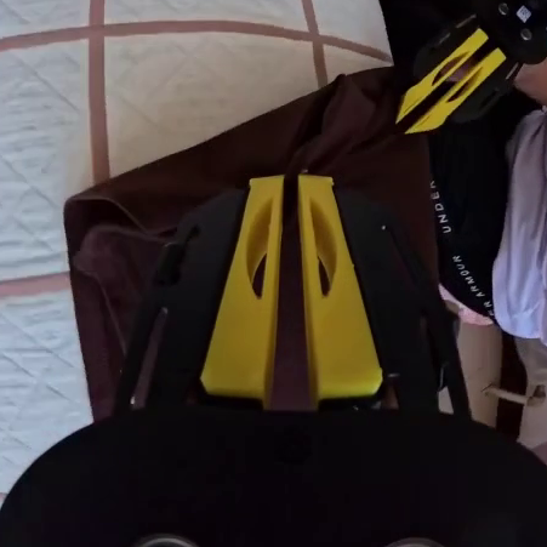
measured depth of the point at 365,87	28 centimetres
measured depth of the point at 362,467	5 centimetres
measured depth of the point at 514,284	50 centimetres
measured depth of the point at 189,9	24 centimetres
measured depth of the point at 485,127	46 centimetres
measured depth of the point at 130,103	24 centimetres
